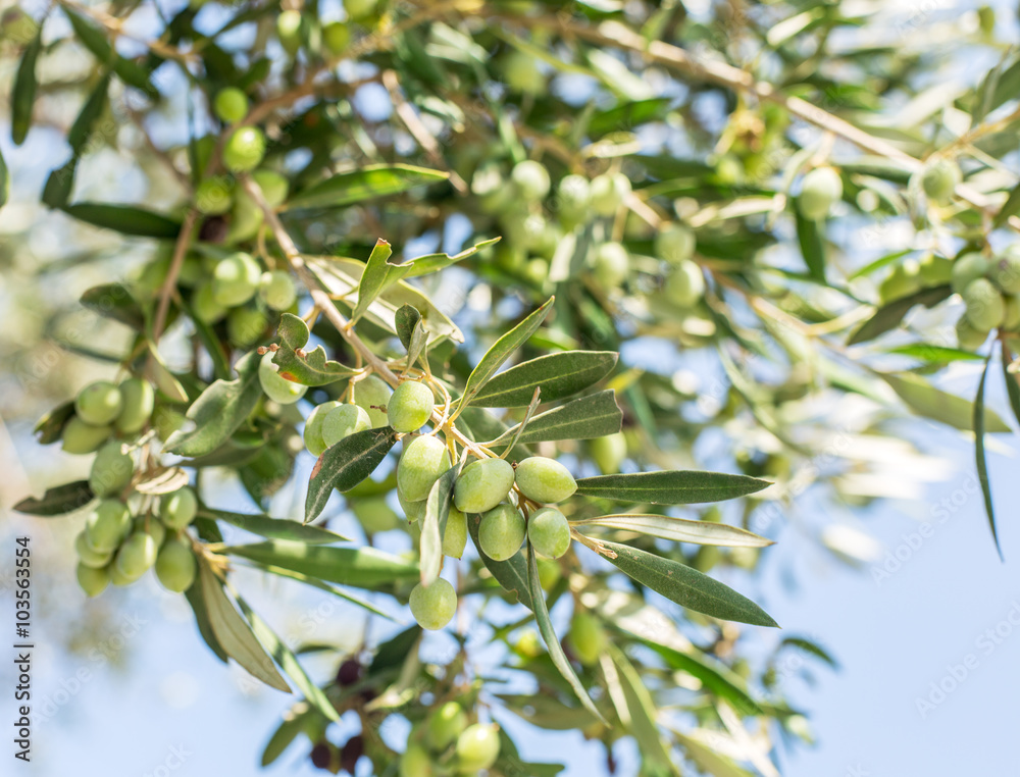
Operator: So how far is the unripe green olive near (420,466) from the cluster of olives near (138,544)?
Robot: Around 12.2 centimetres
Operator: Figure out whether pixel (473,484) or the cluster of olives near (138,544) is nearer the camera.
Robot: Pixel (473,484)
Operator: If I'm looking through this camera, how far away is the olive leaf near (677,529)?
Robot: Around 28.1 centimetres
